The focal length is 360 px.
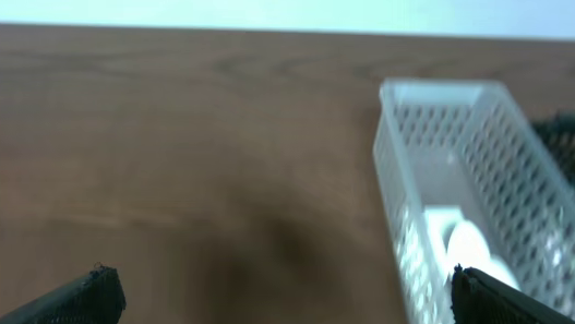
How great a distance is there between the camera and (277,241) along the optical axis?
0.336m

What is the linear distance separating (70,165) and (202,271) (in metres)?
0.195

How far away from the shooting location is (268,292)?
30.4 cm

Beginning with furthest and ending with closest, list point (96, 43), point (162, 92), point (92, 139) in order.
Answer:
point (96, 43) → point (162, 92) → point (92, 139)

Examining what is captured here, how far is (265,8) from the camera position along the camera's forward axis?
527mm

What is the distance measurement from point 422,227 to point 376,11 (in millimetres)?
397

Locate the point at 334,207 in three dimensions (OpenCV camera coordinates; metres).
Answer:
(0.048, 0.047, 0.363)

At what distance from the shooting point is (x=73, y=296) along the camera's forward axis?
7.5cm

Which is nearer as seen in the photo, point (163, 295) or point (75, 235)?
point (163, 295)

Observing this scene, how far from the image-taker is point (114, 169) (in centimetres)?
37.7

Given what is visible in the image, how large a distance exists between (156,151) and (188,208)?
8.8cm

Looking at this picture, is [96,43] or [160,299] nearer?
[160,299]

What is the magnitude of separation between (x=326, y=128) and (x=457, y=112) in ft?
0.476

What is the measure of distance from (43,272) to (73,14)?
0.411m

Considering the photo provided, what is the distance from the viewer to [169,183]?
0.370 meters

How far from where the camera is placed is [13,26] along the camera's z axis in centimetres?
53.5

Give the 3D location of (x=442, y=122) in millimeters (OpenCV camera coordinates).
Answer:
(169, -43, 387)

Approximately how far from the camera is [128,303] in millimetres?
292

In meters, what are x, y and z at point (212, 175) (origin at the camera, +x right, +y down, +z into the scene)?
(-0.081, 0.014, 0.379)

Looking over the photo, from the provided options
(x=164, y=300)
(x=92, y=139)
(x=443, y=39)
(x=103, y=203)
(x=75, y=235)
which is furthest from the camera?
(x=443, y=39)

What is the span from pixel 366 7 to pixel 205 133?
31.3 cm

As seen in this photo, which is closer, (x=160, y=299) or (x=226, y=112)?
(x=160, y=299)

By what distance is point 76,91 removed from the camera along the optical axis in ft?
1.481
